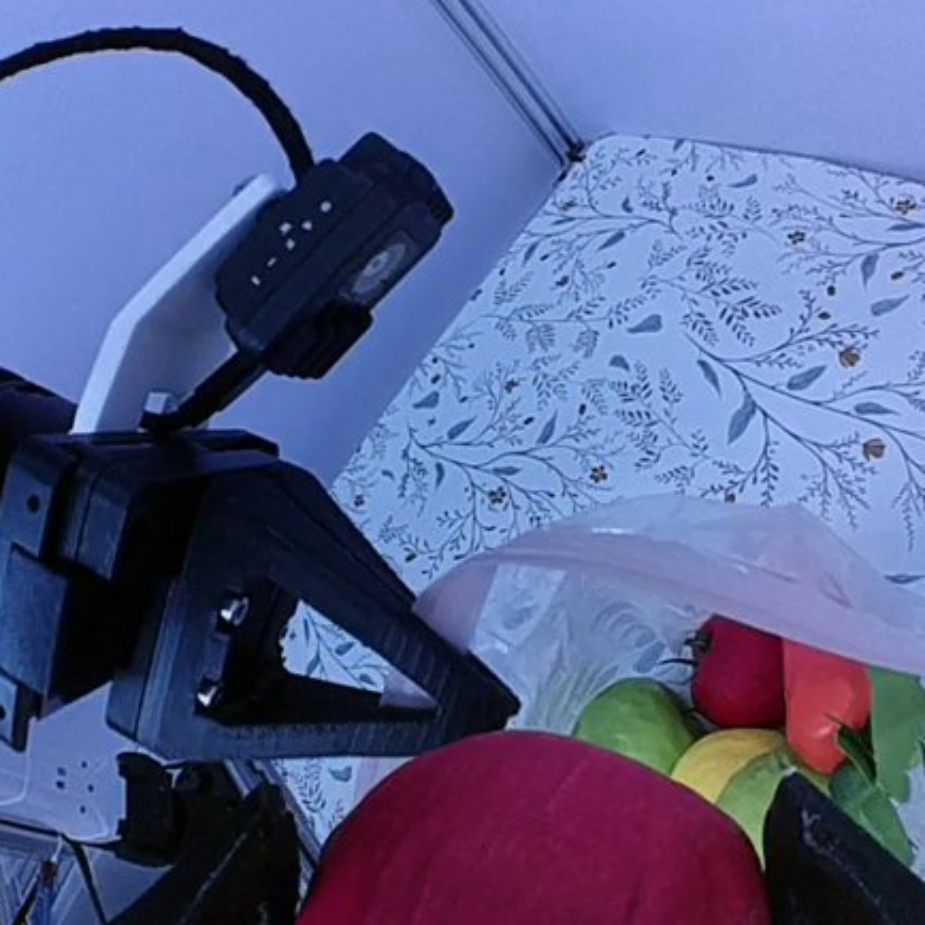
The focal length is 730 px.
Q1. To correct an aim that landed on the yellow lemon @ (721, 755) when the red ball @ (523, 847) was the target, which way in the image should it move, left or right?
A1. Left

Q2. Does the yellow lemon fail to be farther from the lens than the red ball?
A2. No

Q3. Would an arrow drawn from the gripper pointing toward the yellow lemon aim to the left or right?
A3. Right

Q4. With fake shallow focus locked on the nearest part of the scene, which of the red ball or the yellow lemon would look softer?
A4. The yellow lemon

